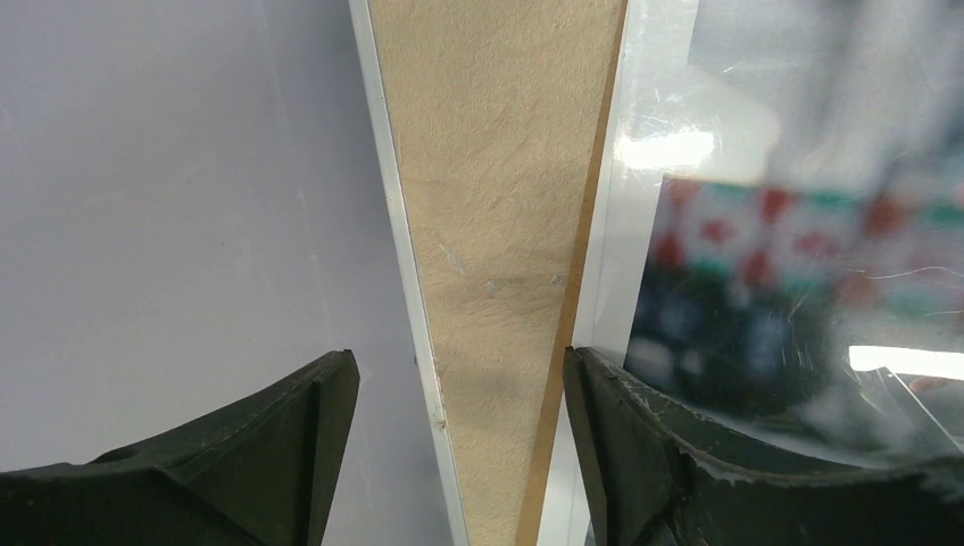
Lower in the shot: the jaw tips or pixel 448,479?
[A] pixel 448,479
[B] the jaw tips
[A]
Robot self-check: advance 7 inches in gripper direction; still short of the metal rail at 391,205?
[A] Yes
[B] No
[B]
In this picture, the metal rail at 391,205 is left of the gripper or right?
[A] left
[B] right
[A]
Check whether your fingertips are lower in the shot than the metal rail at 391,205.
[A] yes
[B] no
[A]
